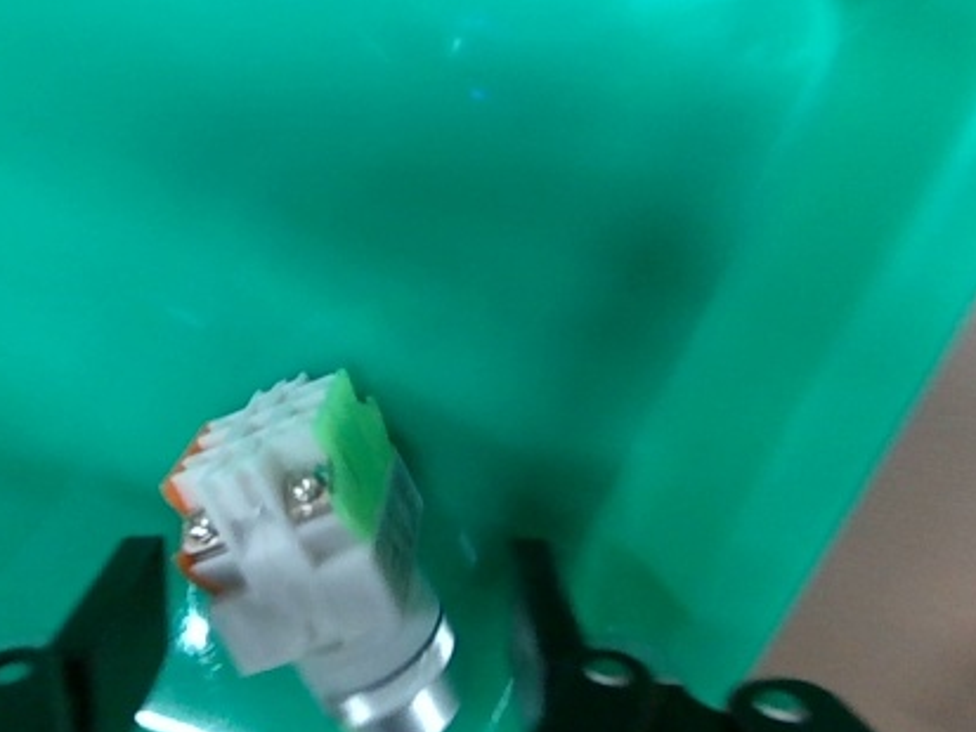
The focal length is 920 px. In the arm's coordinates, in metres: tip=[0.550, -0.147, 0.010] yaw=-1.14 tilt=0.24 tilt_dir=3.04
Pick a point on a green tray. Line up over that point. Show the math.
Green tray: pixel (582, 50)
Going straight down, the gripper lands at: (335, 582)
Gap right in the image ≈ 0.041 m
Gap up in the image ≈ 0.092 m
Image right, in the arm's axes = (cos(yaw), sin(yaw)) = (cos(-1.14), sin(-1.14)) = (0.418, -0.909)
Image up, in the arm's axes = (-sin(yaw), cos(yaw)) = (0.909, 0.418)
Move = gap right × image right + gap up × image up = 0.041 × (0.418, -0.909) + 0.092 × (0.909, 0.418) = (0.101, 0.001) m
New position = tip + move = (0.550, -0.147) + (0.101, 0.001) = (0.651, -0.146) m
Length of the move = √(0.101² + 0.001²) = 0.101 m
Already lined up (within 0.02 m)? 0.101 ≥ 0.02, so no
